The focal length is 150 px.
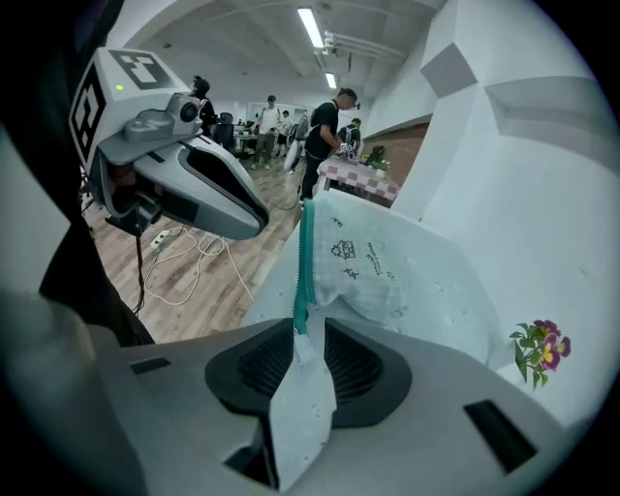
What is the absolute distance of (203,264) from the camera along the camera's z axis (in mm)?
1004

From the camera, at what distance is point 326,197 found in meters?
0.49

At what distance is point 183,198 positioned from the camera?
72 millimetres

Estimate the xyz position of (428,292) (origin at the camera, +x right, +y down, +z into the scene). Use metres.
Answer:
(0.239, 0.093, 0.243)

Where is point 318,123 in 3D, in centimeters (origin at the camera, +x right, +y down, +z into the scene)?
(7.5, -121.4, 119.3)

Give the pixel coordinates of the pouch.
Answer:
(387, 271)

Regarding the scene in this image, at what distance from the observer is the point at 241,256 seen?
117.6 centimetres

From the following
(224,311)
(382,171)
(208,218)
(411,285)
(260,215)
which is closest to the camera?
(208,218)

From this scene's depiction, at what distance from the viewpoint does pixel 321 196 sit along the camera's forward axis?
48.0 cm

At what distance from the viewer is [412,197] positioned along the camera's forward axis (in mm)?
744

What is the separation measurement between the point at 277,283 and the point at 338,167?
1251 mm

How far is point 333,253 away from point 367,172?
152.6cm

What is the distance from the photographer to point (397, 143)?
1.60 m

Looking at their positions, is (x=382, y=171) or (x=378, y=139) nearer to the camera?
(x=382, y=171)

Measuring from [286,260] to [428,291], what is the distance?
289 millimetres

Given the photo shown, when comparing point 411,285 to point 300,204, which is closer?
point 411,285

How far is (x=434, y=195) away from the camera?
541 millimetres

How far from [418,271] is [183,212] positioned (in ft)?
1.29
